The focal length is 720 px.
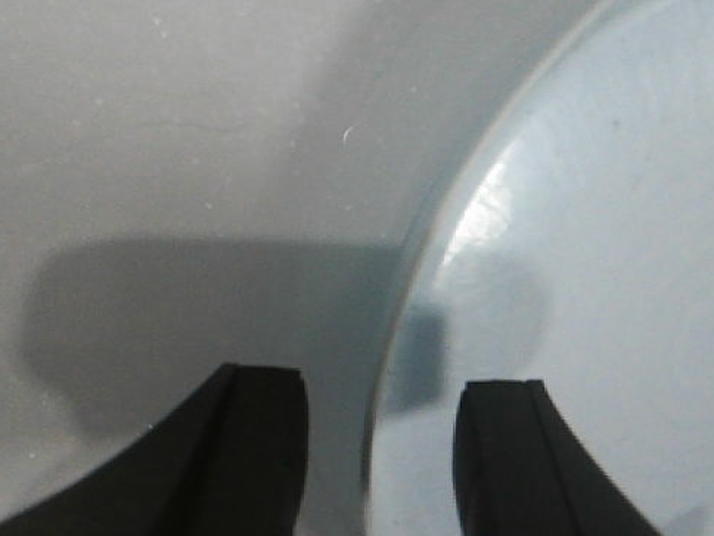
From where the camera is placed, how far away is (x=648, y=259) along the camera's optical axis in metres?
0.141

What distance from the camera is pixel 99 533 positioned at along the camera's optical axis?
0.239 ft

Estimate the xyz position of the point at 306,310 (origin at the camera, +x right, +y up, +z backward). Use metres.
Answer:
(-0.009, -0.007, -0.126)

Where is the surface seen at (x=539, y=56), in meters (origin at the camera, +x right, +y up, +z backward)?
(0.031, 0.036, -0.122)

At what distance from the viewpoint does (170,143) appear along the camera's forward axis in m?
0.108

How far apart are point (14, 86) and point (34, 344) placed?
0.125 feet

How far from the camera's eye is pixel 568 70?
12.1 centimetres

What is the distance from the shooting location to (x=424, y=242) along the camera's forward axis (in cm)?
12.5

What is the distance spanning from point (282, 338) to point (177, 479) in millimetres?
45

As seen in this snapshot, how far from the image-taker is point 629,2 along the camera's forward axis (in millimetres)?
120

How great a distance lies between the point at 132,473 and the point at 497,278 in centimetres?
7.1

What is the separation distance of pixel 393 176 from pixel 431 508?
67mm

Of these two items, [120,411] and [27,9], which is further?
[120,411]

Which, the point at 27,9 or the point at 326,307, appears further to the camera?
the point at 326,307

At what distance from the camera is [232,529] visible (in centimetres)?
8.0

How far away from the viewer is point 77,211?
107 mm

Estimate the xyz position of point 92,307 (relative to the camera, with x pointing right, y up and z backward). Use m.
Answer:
(-0.040, -0.006, -0.113)

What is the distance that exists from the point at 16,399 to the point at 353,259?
5.6 cm

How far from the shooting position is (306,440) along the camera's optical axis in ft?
0.371
